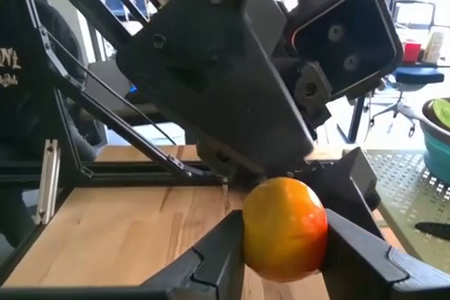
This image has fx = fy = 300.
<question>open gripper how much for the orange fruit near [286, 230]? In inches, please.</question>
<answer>about 1.0 in</answer>
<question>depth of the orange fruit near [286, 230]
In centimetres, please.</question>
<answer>about 8.1 cm</answer>
